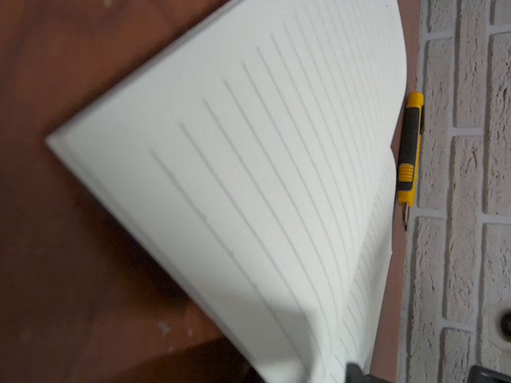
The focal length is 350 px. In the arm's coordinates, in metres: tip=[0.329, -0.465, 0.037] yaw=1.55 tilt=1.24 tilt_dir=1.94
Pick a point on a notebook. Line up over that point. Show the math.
Notebook: at (233, 152)
Going straight down, the gripper lands at: (271, 367)
Gap right in the picture ≈ -0.016 m
Gap up in the picture ≈ 0.058 m
Picture right, in the arm's axes = (cos(yaw), sin(yaw)) = (cos(1.55), sin(1.55)) = (0.021, 1.000)
Picture up, in the arm's axes = (-sin(yaw), cos(yaw)) = (-1.000, 0.021)
Move = gap right × picture right + gap up × picture up = -0.016 × (0.021, 1.000) + 0.058 × (-1.000, 0.021) = (-0.058, -0.015) m
Target = tip + move = (0.329, -0.465) + (-0.058, -0.015) = (0.271, -0.480) m
Distance to move = √((-0.058)² + (-0.015)²) = 0.060 m
Lined up before the move (within 0.02 m)? 0.060 ≥ 0.02, so no
